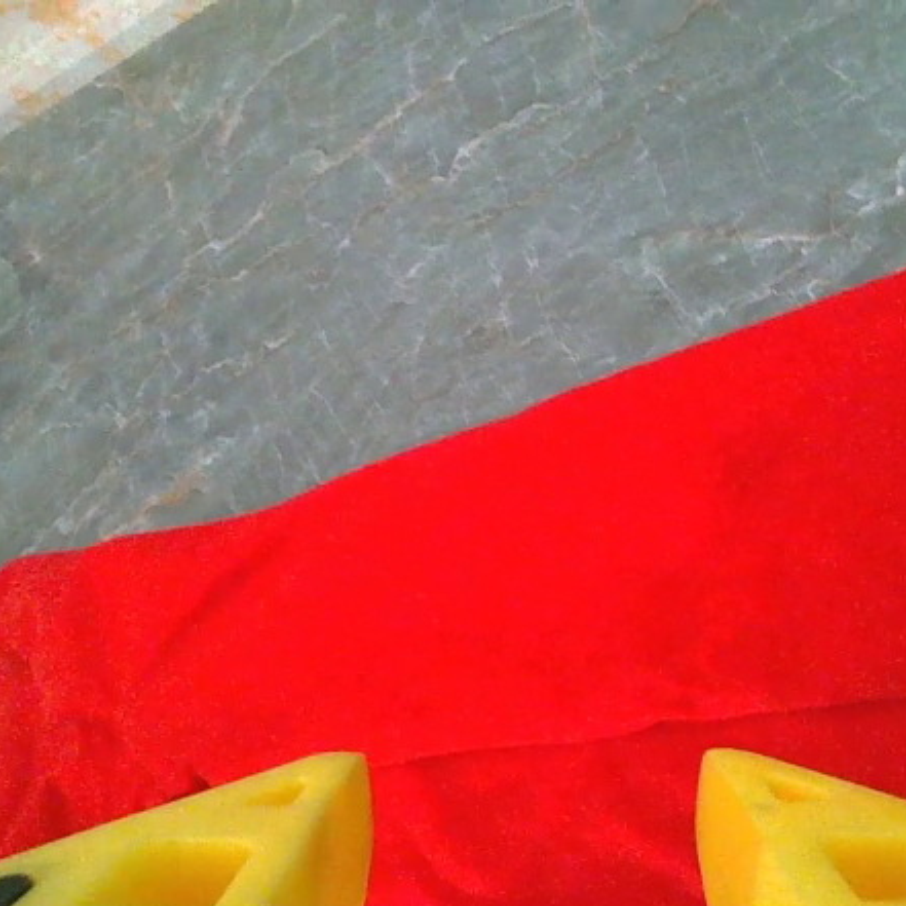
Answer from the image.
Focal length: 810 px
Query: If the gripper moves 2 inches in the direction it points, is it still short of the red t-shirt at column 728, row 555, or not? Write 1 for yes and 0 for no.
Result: 1
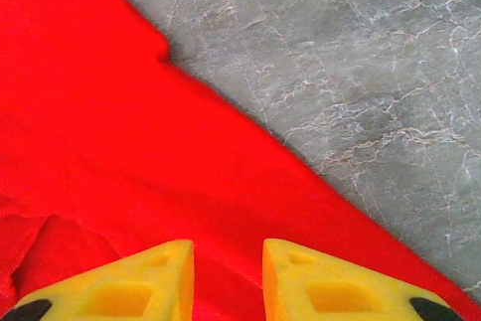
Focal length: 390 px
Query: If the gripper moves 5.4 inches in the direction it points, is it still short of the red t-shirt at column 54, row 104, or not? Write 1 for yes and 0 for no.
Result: 0
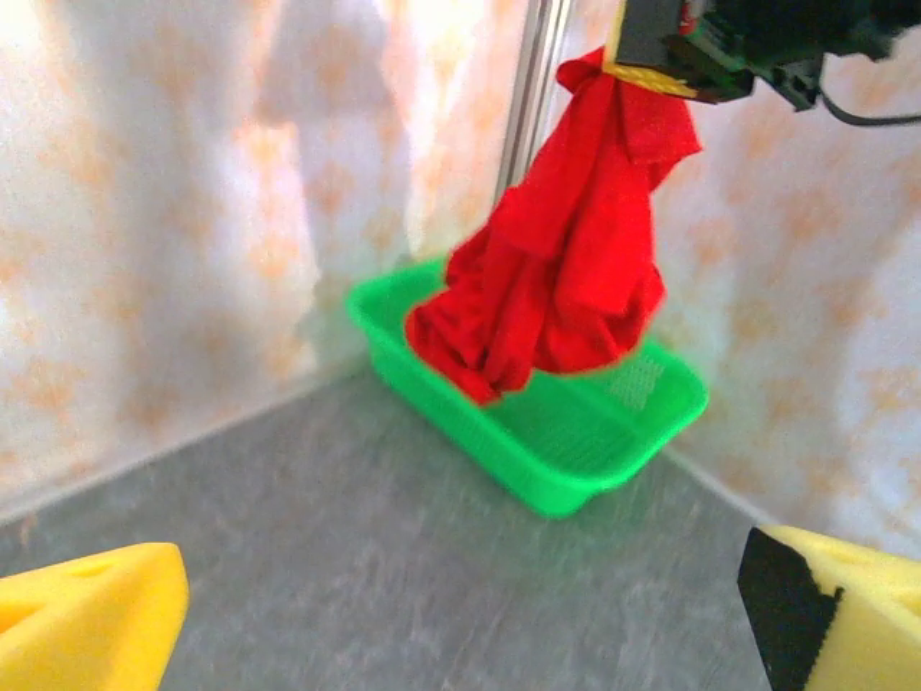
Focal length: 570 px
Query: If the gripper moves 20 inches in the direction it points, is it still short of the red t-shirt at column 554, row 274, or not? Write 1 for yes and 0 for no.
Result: 0
